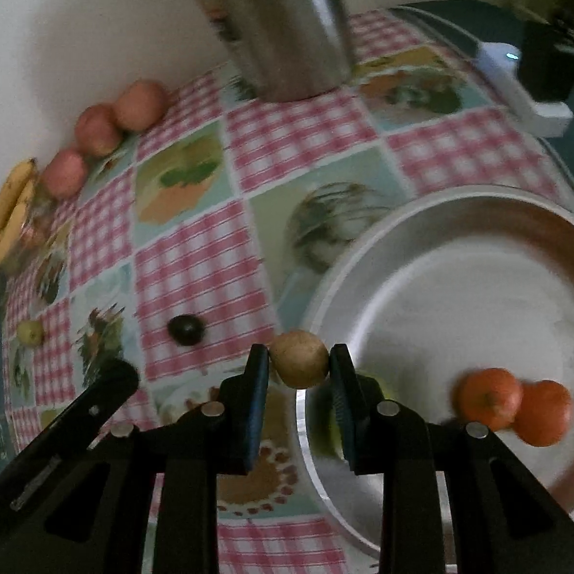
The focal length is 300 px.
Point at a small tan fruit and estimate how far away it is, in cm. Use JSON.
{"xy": [298, 353], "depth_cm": 11.7}
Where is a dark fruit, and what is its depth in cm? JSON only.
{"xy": [188, 329], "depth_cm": 19.5}
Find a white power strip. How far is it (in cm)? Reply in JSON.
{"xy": [497, 60], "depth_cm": 17.3}
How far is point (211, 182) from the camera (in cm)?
24.9
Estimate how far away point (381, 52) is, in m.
0.247
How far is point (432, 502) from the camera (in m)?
0.044
